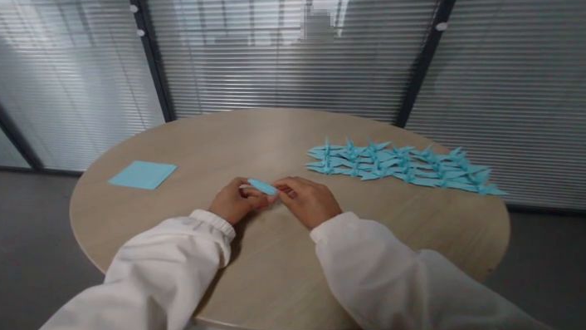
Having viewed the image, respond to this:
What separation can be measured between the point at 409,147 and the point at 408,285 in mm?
467

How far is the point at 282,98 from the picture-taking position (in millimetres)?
1187

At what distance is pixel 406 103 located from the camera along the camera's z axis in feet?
3.806

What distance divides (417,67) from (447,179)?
74.6 cm

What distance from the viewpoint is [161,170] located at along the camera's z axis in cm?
54.1

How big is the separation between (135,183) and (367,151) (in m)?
0.523

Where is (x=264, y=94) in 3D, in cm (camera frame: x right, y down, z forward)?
(-12.8, -42.4, 117.0)

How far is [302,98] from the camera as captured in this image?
1.224 m

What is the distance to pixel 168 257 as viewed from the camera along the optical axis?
285mm

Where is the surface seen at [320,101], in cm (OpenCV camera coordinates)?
(12.7, -40.0, 125.7)

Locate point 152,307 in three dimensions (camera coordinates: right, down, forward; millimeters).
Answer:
(-136, 183, 250)

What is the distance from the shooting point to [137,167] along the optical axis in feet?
1.768

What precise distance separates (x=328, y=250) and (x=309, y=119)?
556 mm

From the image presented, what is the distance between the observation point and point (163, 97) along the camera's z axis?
1173mm

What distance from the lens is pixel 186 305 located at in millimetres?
275

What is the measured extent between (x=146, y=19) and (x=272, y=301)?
1.280 meters

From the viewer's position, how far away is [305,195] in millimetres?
369
